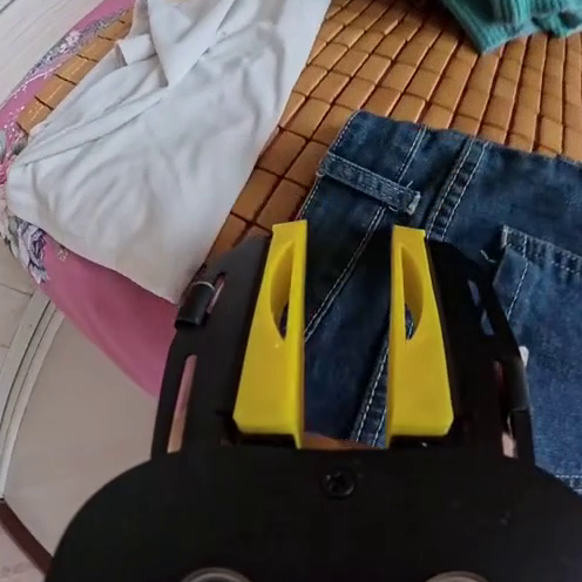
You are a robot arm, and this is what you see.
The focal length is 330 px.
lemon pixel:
Lemon not visible.
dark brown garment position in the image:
No dark brown garment visible.
